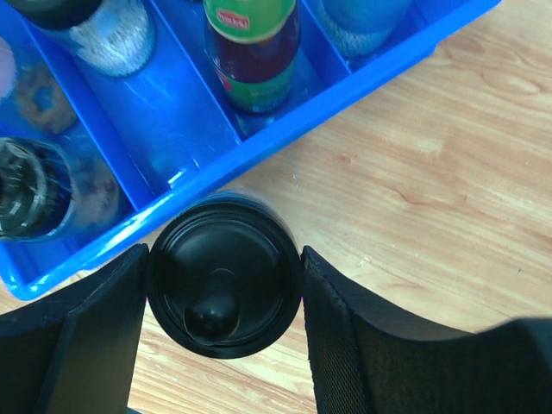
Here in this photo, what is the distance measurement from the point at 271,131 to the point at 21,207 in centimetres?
14.3

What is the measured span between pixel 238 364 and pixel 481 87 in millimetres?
293

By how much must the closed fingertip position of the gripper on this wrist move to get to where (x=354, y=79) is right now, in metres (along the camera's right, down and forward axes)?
(0.065, -0.091, 0.069)

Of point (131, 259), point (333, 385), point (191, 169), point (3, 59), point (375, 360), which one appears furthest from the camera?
point (191, 169)

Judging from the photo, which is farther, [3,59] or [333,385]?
[3,59]

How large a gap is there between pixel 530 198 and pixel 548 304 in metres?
0.082

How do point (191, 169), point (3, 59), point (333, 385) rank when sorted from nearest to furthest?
1. point (333, 385)
2. point (3, 59)
3. point (191, 169)

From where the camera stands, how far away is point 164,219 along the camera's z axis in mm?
220

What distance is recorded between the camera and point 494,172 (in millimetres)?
304

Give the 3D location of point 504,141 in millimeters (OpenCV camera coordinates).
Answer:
(176, -51, 304)

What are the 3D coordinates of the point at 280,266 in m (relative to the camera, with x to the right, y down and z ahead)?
(0.001, 0.022, 0.140)

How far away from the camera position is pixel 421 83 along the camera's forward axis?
30.2cm

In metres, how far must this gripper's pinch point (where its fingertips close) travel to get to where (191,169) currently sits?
0.164

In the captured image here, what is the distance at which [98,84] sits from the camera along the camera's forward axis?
293 mm

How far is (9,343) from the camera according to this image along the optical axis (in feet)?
0.180

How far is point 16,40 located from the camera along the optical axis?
0.860 feet

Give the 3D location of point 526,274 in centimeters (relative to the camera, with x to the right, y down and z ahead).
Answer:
(19.2, 5.2, 30.6)

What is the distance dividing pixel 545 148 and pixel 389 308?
289mm

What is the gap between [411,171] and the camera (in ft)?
0.996

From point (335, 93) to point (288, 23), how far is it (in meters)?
0.055

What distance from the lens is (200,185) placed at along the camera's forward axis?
8.48 inches

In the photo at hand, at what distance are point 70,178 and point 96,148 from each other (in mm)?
96

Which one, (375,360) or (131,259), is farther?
(131,259)

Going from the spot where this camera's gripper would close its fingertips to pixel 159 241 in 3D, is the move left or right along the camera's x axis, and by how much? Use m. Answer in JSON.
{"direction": "left", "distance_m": 0.023}

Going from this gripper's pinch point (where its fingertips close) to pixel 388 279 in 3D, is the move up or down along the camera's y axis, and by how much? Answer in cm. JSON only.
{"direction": "down", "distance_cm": 3.9}

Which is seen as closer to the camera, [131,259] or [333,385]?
[333,385]

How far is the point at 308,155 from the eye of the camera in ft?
0.991
